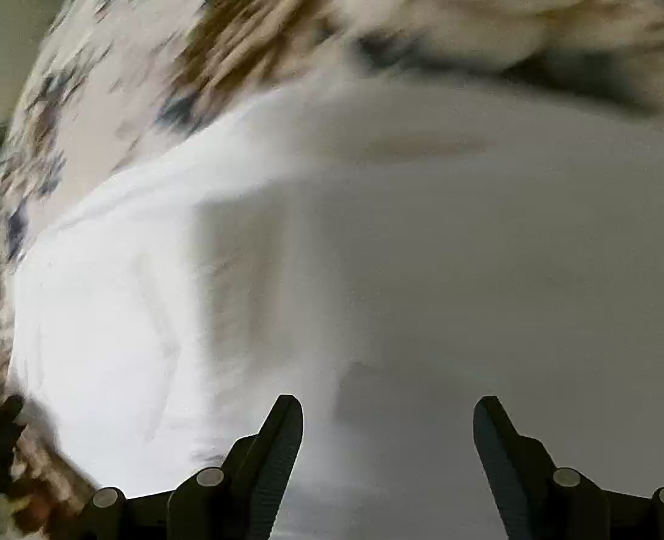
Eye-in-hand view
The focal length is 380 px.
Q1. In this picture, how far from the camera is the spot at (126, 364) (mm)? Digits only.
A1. 232

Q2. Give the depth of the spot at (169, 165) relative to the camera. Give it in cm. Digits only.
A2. 23.0

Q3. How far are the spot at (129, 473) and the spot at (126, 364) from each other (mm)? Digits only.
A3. 90

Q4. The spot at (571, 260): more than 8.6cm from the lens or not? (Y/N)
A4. Y.

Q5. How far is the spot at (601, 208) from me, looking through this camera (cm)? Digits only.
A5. 13.3

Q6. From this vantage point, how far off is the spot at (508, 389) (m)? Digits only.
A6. 0.140

